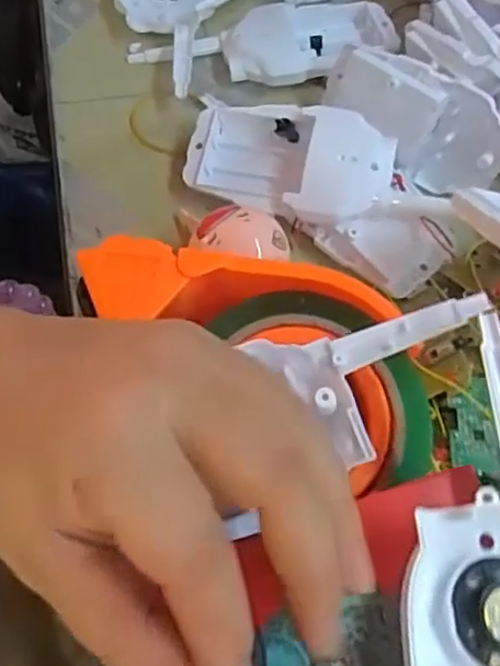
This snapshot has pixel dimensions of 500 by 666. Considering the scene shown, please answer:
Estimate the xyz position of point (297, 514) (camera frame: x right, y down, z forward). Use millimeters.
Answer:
(12, 40, 166)

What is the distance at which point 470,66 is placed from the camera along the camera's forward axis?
337 millimetres

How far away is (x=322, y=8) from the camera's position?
0.42 meters

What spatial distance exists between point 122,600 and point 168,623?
1.2cm

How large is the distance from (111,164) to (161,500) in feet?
0.84

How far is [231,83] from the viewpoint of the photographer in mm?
395

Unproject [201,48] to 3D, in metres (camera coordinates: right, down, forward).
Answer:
(-0.031, -0.185, 0.404)

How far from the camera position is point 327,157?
329 millimetres

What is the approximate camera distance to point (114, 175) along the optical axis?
1.218ft

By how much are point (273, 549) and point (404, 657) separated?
6.3 centimetres

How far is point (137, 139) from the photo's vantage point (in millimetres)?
381

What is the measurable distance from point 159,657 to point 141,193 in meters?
0.25

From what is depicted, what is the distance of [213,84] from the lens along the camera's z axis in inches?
15.70

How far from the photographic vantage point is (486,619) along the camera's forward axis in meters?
0.20

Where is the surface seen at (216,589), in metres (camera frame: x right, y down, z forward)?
(-0.007, 0.056, 0.168)

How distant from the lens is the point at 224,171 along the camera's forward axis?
363 millimetres

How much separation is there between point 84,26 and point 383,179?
22.8 cm
